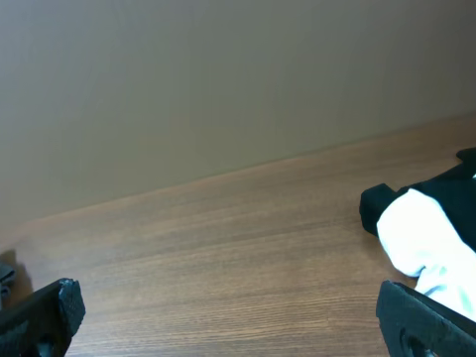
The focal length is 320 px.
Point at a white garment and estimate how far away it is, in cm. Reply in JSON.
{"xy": [429, 254], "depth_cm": 28.3}
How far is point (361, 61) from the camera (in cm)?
52.1
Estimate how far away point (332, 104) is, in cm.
56.0
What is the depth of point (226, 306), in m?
0.341
